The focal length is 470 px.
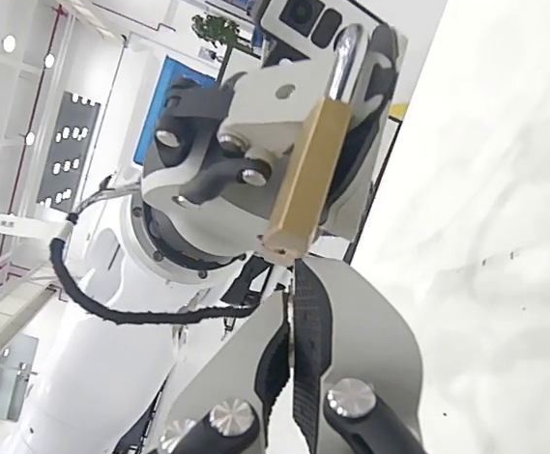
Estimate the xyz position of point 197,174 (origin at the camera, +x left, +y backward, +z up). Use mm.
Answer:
(23, -156, 17)

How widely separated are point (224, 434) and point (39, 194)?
6.474m

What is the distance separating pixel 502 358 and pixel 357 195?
0.163m

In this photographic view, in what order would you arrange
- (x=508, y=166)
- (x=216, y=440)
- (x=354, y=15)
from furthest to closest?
(x=508, y=166) → (x=354, y=15) → (x=216, y=440)

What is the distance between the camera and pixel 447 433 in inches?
10.09

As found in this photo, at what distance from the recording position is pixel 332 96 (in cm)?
11.3

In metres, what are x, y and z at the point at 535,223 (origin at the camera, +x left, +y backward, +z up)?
(-0.141, -0.247, 0.002)

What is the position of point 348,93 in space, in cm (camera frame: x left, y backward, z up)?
(-1.8, -11.2, 3.1)

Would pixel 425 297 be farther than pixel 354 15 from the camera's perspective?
Yes

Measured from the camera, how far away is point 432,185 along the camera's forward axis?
0.367 m

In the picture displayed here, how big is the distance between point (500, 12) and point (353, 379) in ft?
1.169

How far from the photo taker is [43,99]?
5770 millimetres

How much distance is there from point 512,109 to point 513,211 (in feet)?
0.241

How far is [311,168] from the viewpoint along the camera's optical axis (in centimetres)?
10.7

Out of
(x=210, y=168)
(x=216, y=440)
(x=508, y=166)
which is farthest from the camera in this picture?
(x=508, y=166)

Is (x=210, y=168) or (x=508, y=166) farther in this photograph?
(x=508, y=166)

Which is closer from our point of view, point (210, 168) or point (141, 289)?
point (210, 168)

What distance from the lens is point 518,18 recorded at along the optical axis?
328 millimetres

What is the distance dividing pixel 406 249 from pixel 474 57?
0.153 metres

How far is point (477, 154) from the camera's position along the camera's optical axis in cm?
32.2

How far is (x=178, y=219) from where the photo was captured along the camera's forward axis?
0.193 meters

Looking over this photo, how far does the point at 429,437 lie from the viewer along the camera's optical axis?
268mm

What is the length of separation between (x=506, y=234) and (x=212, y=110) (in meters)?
0.197
